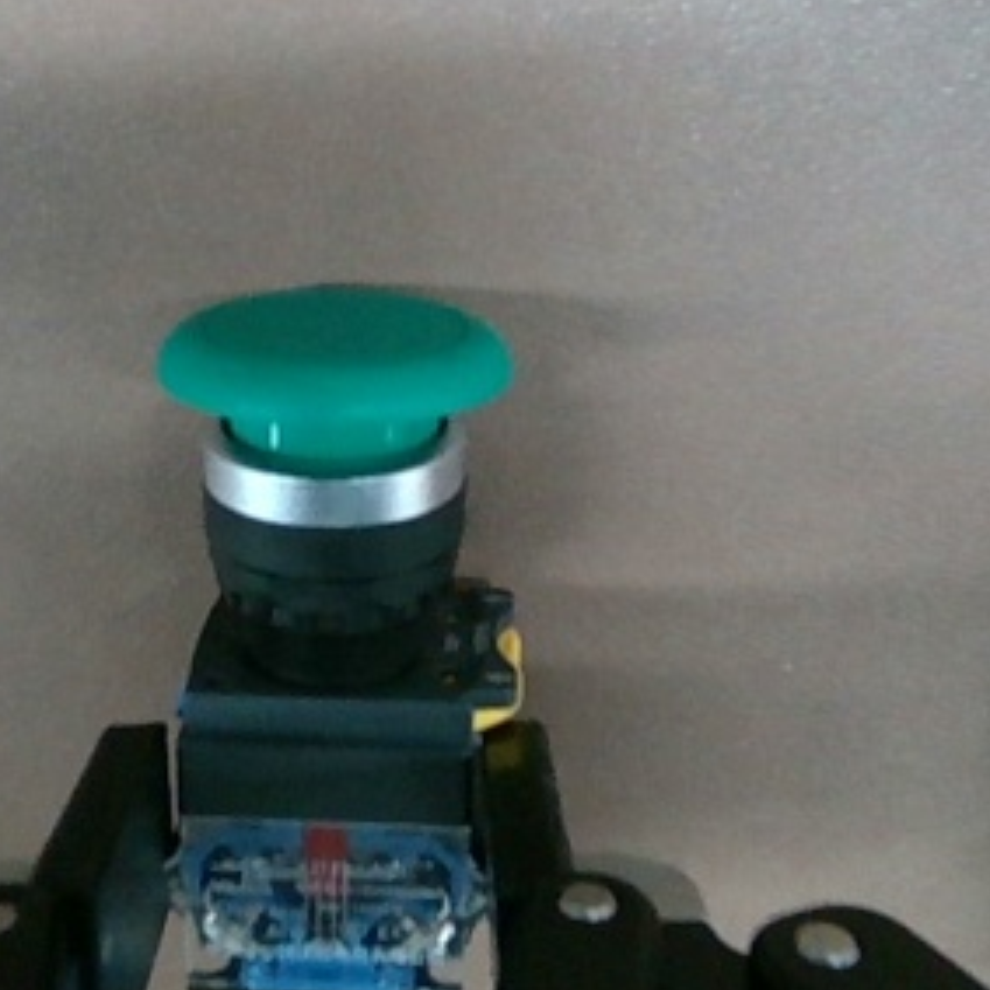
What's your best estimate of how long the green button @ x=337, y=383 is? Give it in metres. I'd put the green button @ x=337, y=383 at 0.036 m.
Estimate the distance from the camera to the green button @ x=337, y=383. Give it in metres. The camera is 0.137 m from the green button @ x=337, y=383.
